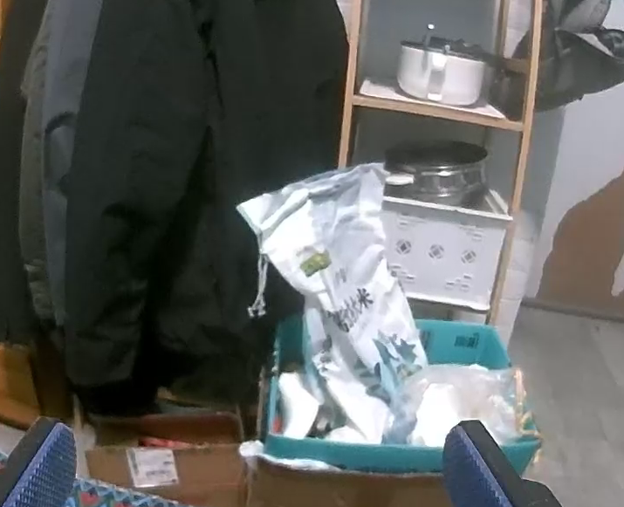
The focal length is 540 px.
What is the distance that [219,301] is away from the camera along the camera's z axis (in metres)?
0.740

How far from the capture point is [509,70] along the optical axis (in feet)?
2.882

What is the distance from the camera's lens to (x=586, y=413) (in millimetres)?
1233

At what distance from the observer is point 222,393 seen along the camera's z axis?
0.973 meters

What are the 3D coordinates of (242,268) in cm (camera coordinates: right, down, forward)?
(-9.1, 1.9, 70.1)

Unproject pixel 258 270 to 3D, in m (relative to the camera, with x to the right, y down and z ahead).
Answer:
(-0.063, 0.019, 0.632)

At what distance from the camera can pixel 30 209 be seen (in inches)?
25.63

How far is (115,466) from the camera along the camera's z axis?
0.774m

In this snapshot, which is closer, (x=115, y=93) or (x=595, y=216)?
(x=115, y=93)

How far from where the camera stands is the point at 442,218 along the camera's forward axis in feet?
2.660

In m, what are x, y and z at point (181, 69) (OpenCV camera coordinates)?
(-0.155, -0.226, 0.616)

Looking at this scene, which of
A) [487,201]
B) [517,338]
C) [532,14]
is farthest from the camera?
[517,338]

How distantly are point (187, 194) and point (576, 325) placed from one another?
144.8 centimetres

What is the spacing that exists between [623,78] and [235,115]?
62.9 centimetres

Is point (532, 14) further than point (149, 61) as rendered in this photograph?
Yes

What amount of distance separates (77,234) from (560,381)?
1.287m

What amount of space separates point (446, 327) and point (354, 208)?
0.261 meters

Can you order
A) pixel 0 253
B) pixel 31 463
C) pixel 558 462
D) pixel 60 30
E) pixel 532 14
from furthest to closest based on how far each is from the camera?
pixel 558 462 → pixel 532 14 → pixel 0 253 → pixel 60 30 → pixel 31 463

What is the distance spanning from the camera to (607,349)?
1517mm

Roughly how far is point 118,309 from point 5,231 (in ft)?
0.683

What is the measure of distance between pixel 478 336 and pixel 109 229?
0.577 meters

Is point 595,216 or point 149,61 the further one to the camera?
point 595,216

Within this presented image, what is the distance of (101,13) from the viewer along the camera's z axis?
1.925ft
